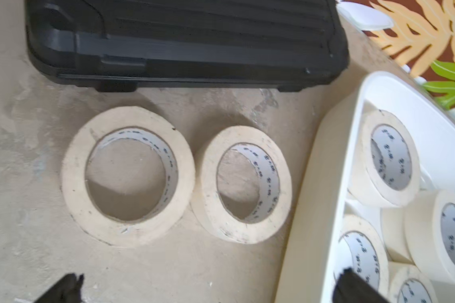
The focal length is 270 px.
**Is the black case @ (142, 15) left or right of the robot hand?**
Left for the black case @ (142, 15).

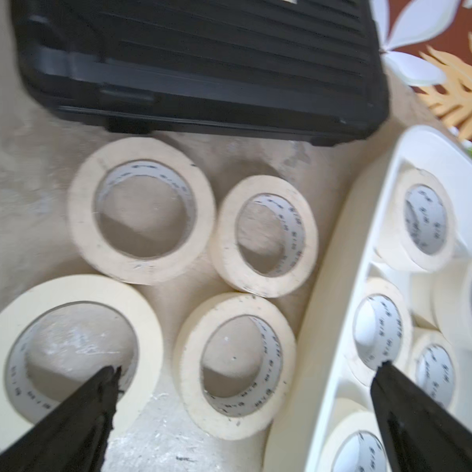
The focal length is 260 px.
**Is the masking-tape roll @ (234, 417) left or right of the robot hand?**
Left for the masking-tape roll @ (234, 417).

